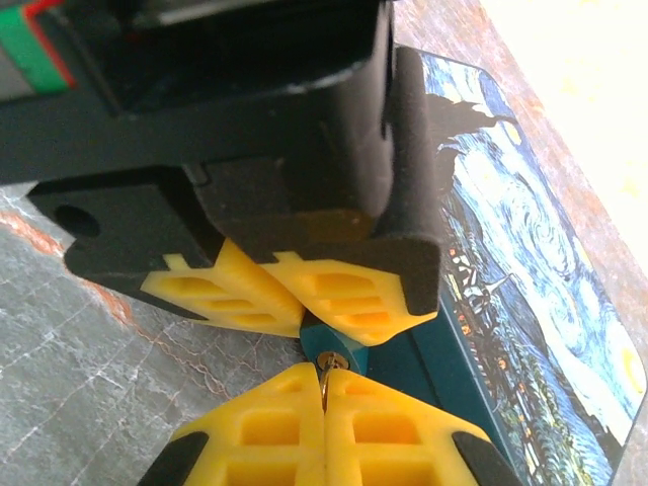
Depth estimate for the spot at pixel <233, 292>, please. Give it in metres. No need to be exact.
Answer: 0.06 m
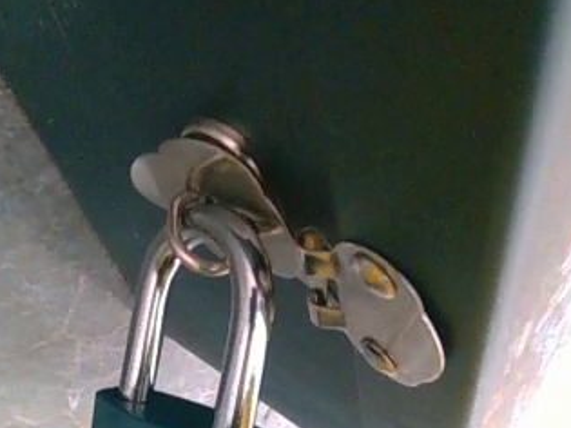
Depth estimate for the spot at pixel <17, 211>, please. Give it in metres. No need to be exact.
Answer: 0.11 m
